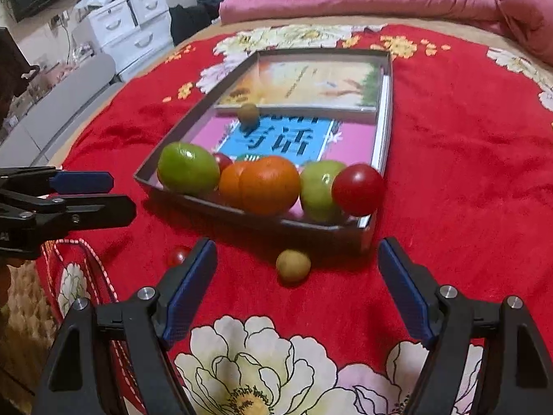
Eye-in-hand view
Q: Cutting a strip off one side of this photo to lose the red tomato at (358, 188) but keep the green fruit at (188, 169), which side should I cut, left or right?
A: right
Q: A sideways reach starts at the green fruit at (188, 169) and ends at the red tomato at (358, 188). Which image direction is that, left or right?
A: right
